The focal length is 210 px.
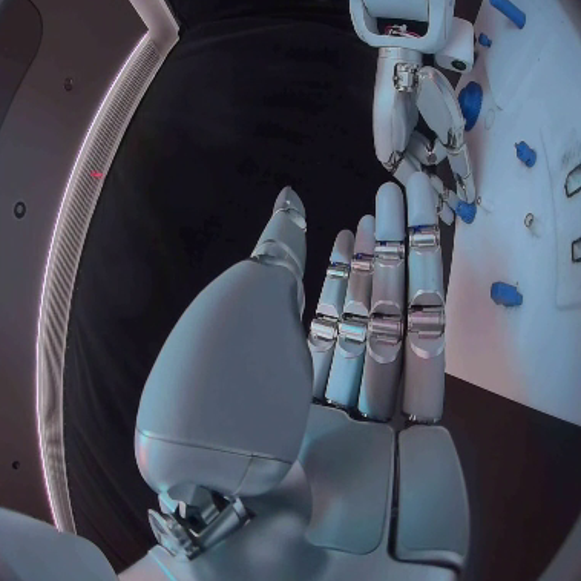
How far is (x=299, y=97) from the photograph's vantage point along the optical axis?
60.9 centimetres

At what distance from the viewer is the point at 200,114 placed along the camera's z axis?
2.310 ft

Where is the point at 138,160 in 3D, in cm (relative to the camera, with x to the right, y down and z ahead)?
(-73.1, -49.9, 76.8)

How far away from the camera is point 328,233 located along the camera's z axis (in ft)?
1.763

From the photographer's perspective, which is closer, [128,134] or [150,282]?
[150,282]

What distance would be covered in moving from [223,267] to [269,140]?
1.185ft

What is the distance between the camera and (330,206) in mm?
544

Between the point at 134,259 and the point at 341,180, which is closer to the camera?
the point at 341,180

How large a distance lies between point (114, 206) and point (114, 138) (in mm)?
453

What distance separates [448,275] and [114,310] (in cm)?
102.9

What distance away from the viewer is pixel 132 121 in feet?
2.820

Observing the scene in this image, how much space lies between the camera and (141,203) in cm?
71.2

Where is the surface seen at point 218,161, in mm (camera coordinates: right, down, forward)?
(-247, -355, 643)

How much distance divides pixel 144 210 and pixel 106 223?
0.328 m

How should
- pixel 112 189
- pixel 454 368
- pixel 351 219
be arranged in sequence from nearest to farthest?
1. pixel 454 368
2. pixel 351 219
3. pixel 112 189

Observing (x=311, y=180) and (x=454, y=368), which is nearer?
(x=454, y=368)

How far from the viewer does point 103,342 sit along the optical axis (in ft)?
2.187

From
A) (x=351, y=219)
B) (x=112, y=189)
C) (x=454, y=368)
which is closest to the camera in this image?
(x=454, y=368)

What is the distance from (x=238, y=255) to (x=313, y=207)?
236mm

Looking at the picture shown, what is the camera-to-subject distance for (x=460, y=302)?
19.3 cm

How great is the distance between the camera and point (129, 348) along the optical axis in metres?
0.628

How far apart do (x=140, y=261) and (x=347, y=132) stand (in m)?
0.812

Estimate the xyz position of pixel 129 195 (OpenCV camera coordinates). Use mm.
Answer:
(-736, -344, 745)
